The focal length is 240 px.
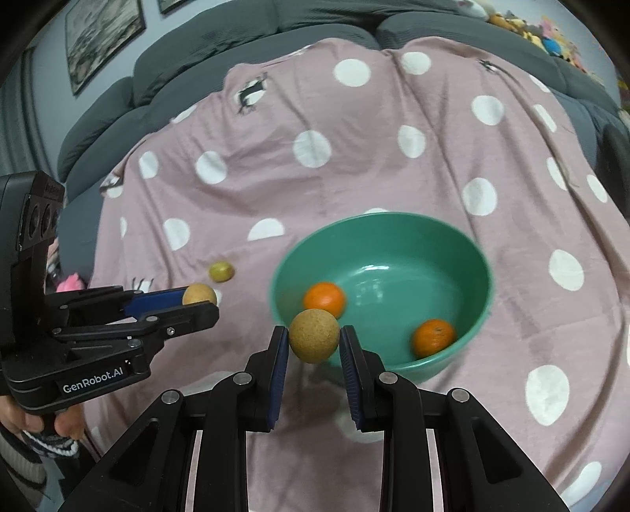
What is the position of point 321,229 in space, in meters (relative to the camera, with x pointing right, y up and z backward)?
(0.009, 0.048, -0.286)

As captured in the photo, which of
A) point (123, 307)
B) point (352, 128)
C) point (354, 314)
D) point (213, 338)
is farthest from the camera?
point (352, 128)

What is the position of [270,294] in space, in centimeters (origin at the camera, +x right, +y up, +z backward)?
(-3.9, -2.2, -21.6)

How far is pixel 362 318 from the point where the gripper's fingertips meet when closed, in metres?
0.150

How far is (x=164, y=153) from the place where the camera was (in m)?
0.424

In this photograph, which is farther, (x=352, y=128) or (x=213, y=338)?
(x=352, y=128)

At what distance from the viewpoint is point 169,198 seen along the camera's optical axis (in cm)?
45.0

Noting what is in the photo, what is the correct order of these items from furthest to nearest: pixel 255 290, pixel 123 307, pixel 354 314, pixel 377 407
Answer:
1. pixel 255 290
2. pixel 354 314
3. pixel 123 307
4. pixel 377 407

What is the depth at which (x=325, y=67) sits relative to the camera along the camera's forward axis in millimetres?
341

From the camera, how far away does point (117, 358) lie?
0.228ft

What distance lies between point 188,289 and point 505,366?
295 mm

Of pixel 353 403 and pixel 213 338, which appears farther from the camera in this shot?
pixel 213 338

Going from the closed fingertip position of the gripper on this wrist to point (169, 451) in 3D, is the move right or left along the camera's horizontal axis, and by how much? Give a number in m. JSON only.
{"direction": "left", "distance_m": 0.039}

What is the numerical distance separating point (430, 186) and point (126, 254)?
25.18 inches

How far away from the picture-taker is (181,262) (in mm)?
436

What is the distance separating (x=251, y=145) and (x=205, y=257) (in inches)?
9.03

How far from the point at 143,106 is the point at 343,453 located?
101.9cm

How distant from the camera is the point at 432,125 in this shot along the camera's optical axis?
37.4cm

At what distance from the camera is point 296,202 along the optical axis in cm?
45.1

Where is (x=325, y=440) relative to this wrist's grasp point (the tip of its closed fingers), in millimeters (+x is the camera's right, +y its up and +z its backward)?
(9, -103, -34)

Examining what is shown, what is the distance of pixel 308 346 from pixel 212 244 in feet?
1.293

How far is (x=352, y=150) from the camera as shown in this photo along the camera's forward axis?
40.8cm

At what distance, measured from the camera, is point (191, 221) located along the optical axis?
0.459 m

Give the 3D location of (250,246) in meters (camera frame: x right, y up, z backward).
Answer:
(-0.111, 0.041, -0.417)

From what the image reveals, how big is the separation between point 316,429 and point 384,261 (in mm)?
214

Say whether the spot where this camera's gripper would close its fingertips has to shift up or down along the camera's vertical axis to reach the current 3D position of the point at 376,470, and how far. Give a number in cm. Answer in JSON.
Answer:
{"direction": "down", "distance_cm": 11.9}

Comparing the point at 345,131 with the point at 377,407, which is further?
the point at 345,131
